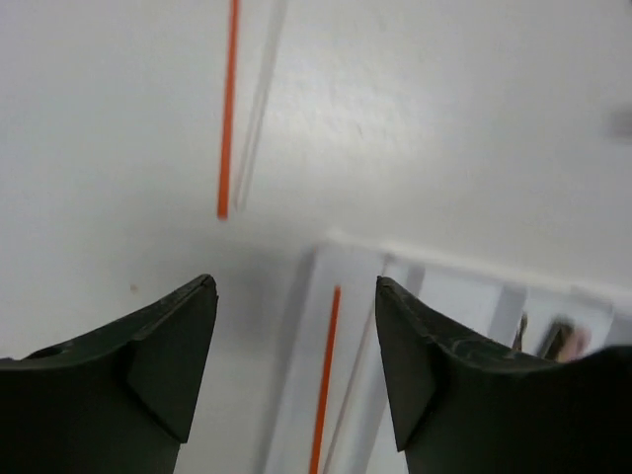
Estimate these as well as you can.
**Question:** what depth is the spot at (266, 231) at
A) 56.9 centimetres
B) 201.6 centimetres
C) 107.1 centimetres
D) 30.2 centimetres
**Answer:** D)

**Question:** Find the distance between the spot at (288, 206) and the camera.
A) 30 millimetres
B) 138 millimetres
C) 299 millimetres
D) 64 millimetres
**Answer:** C)

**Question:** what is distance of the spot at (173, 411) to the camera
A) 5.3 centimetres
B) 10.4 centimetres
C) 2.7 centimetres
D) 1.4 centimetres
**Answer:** B)

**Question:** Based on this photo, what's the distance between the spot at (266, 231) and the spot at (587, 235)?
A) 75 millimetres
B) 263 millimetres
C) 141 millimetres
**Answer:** B)

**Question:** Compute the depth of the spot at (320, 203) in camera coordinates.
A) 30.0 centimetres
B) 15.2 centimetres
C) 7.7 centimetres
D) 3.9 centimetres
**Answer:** A)

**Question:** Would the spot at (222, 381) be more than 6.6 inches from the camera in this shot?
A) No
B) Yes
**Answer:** B)

